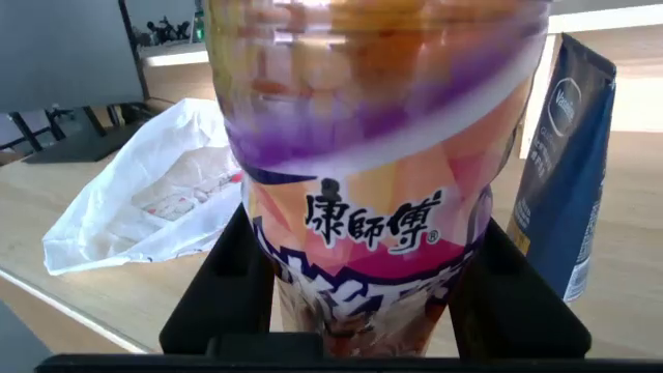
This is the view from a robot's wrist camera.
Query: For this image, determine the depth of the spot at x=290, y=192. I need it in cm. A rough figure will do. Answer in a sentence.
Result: The spot at x=290, y=192 lies at roughly 7 cm from the camera.
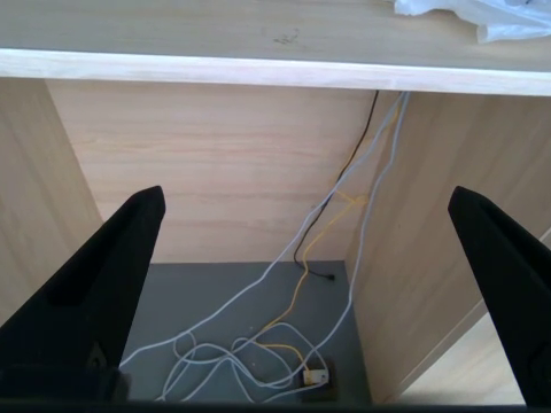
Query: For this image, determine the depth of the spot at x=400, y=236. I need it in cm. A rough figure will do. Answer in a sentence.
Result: The spot at x=400, y=236 lies at roughly 82 cm from the camera.
